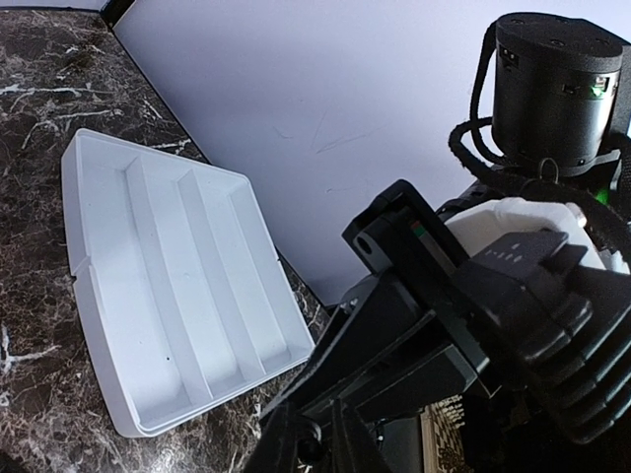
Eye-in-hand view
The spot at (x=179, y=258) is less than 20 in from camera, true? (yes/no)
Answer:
yes
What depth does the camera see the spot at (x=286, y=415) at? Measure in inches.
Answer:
3.2 in
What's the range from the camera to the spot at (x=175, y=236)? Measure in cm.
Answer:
36.2 cm
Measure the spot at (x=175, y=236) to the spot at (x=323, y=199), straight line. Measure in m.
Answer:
0.278 m
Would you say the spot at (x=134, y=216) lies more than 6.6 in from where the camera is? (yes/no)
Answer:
yes
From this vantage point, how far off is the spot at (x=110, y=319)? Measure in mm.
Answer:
250 mm
